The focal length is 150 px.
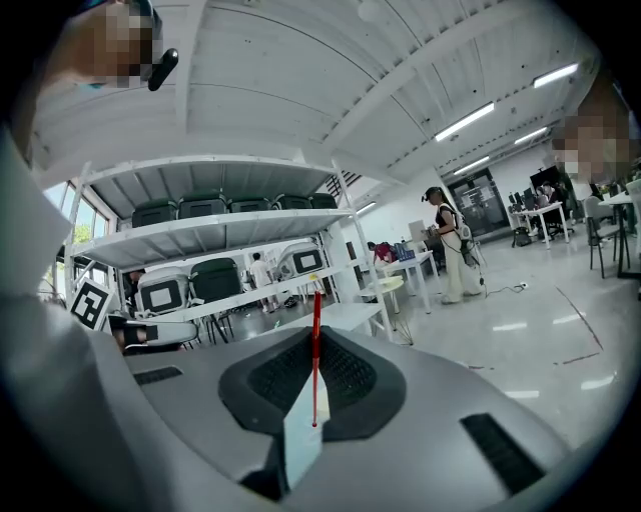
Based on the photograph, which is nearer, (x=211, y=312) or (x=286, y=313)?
(x=211, y=312)

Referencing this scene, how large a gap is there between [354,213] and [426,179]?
3.701 metres

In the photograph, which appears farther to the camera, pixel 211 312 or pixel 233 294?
pixel 233 294

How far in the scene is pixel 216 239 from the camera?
947 millimetres

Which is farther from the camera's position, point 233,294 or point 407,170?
point 407,170

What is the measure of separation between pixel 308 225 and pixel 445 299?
2123mm

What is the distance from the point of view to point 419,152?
2.680 m

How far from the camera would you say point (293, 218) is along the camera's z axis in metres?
1.049

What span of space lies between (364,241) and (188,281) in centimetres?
126.9

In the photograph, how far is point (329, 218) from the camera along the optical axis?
1303 millimetres

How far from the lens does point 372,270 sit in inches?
47.70

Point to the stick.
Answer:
(314, 350)

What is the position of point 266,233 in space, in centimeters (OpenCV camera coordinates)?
(-44.6, -15.8, 118.1)

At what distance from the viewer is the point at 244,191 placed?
1.187m

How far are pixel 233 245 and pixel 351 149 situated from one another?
2532 mm

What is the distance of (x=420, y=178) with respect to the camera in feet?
11.424

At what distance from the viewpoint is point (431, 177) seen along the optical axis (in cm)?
329.3

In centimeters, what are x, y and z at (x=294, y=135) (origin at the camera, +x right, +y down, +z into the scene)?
(-38.9, -170.7, 185.4)
